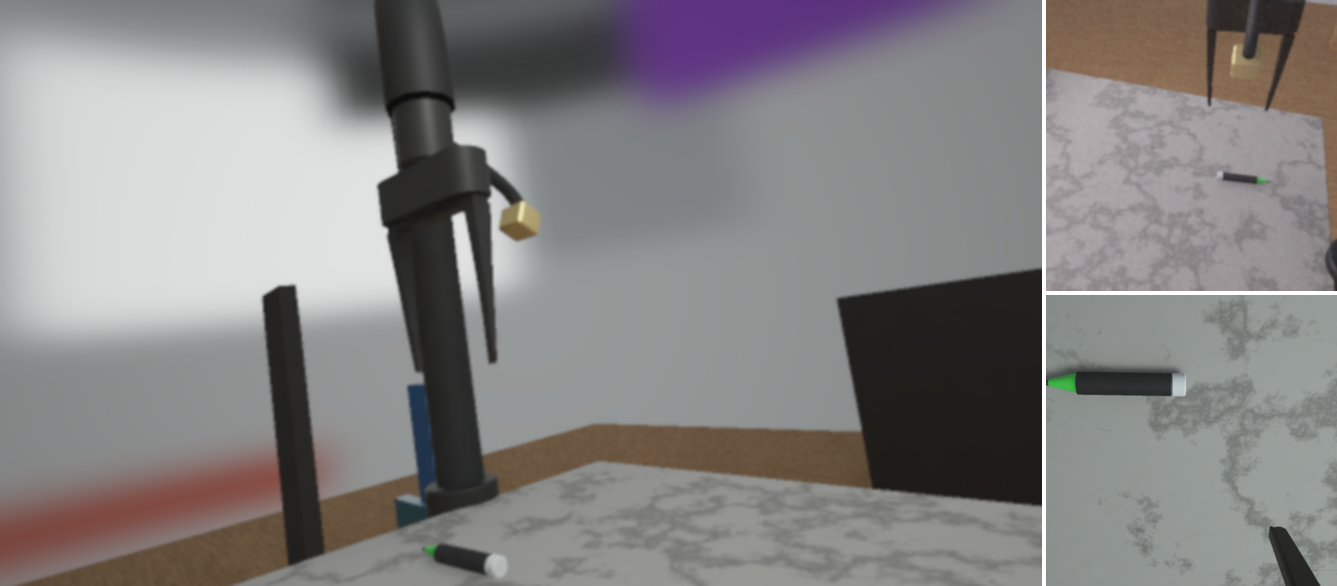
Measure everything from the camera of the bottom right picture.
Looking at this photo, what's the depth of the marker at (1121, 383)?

Around 26.8 centimeters.

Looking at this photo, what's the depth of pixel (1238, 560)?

Around 36.1 centimeters.

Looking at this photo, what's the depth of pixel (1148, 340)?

Around 27.2 centimeters.

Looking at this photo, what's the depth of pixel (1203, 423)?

Around 30.1 centimeters.

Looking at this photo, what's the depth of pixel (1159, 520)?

Around 33.7 centimeters.

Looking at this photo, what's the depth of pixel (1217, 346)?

Around 27.6 centimeters.

